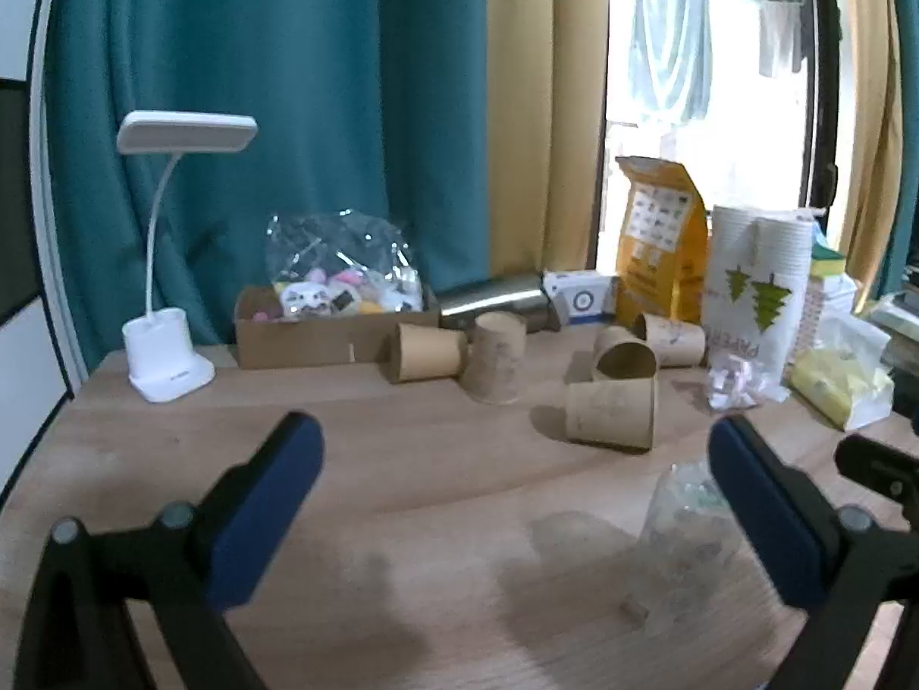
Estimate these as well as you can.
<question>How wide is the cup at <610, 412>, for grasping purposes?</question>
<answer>From the image, the width of the cup at <610, 412> is estimated at 8.6cm.</answer>
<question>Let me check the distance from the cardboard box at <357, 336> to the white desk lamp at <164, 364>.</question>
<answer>The estimated distance from the white desk lamp at <164, 364> to the cardboard box at <357, 336> is 25.2cm.</answer>
